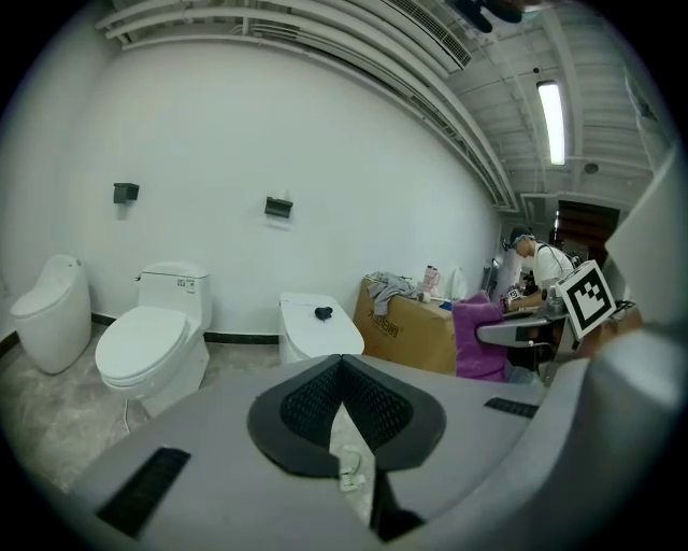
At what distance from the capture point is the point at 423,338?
851mm

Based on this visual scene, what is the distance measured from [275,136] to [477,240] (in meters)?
3.206

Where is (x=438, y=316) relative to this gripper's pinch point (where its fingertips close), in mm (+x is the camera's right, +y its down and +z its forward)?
(520, 164, 682)

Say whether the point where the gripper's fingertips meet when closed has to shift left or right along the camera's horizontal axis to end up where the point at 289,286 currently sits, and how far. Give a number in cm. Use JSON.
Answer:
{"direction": "left", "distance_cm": 39.9}

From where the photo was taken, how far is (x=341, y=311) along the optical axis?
40.46 inches

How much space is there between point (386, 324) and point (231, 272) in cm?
115.1

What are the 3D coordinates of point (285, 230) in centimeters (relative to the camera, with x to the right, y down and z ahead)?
(-39.2, -32.7, 108.5)

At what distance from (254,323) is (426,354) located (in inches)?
47.78

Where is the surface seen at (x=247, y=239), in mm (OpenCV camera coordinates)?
(-629, -255, 993)

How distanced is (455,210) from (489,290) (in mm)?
2106

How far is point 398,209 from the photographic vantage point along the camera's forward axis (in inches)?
56.09

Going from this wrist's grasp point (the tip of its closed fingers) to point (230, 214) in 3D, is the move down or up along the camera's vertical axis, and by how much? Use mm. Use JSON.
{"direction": "up", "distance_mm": 463}

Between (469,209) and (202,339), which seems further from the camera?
(469,209)

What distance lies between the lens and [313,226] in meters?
1.156

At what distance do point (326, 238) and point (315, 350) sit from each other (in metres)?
0.851

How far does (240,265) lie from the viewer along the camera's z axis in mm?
1012

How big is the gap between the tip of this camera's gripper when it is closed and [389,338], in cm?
108.8

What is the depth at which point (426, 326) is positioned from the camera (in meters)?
0.844

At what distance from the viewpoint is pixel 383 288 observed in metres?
1.187

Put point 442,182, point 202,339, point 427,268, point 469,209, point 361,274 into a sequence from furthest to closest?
point 469,209, point 442,182, point 361,274, point 427,268, point 202,339

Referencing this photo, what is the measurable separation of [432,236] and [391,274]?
0.810 metres

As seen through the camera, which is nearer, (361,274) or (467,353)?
(467,353)

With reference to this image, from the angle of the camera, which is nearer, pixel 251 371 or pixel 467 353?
pixel 467 353

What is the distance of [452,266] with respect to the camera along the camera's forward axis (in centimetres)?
205.5

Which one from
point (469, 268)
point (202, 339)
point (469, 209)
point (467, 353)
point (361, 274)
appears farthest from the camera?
point (469, 268)

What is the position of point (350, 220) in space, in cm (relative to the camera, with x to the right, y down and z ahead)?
(8.0, -46.1, 126.2)

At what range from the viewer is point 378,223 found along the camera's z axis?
1377 mm
